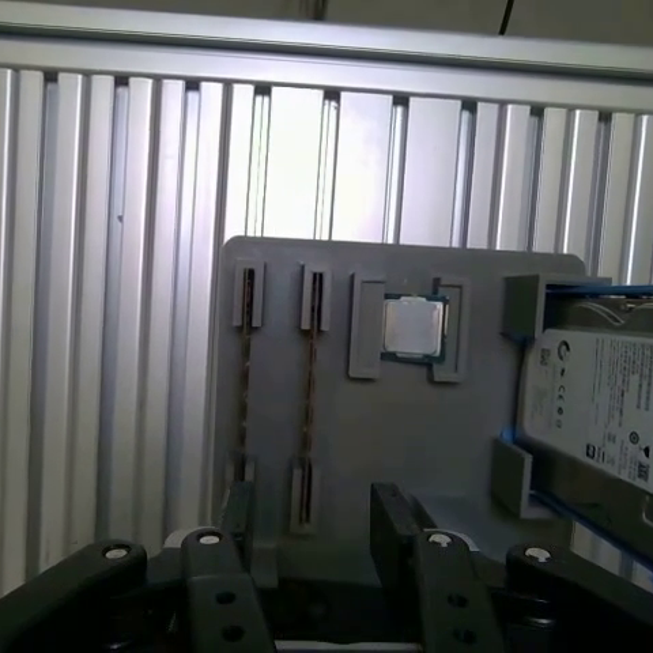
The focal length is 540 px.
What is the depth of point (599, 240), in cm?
30.8
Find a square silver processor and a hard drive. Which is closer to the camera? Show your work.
Square silver processor: pixel (414, 319), depth ~ 29.3 cm
Hard drive: pixel (614, 404), depth ~ 22.3 cm
Compare the depths: 22.3 < 29.3
Closer to the camera: hard drive
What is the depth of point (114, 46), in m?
0.30
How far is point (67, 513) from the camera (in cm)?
31.2
